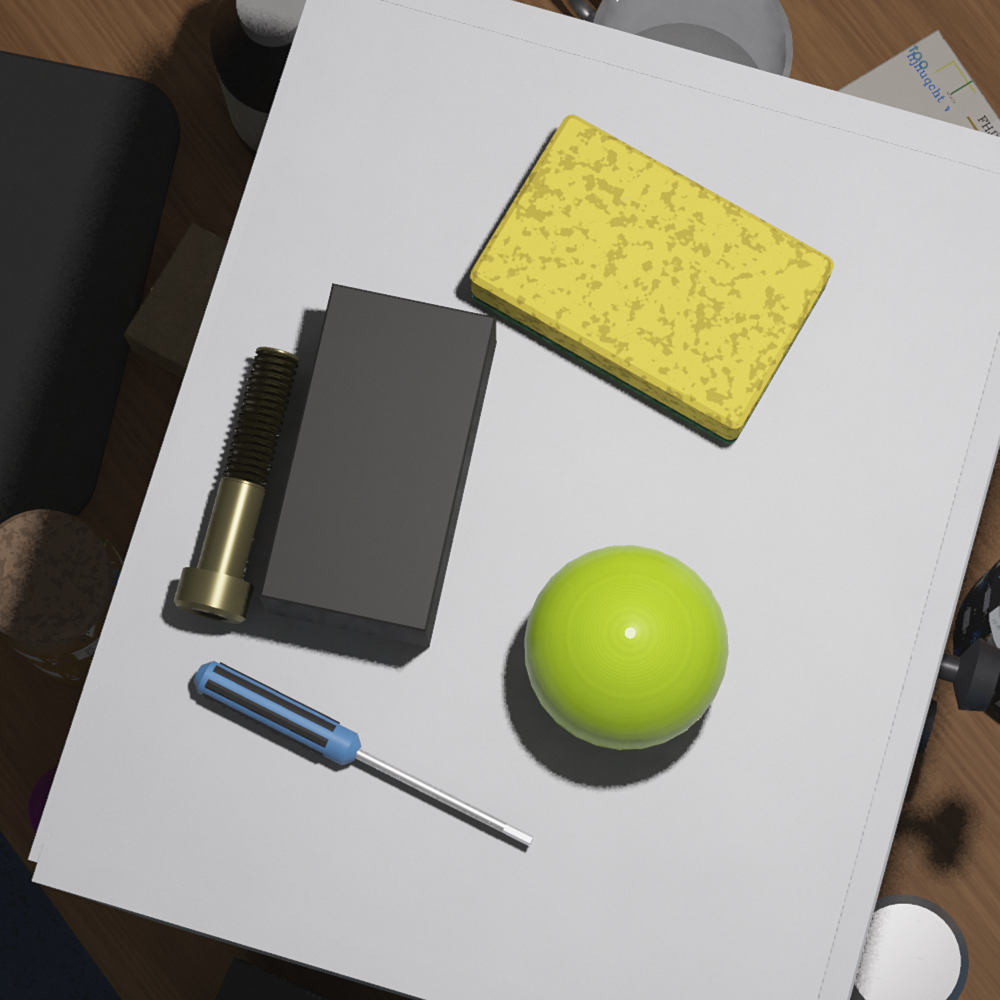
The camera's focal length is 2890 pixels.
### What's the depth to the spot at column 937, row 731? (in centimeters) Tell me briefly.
The range from the camera to the spot at column 937, row 731 is 131.6 centimeters.

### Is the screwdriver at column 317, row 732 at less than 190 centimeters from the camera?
yes

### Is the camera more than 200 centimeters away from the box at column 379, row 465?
no

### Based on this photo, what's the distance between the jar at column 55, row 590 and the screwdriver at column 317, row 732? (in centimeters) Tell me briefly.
The jar at column 55, row 590 and the screwdriver at column 317, row 732 are 26.5 centimeters apart.

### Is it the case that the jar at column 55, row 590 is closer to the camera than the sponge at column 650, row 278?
no

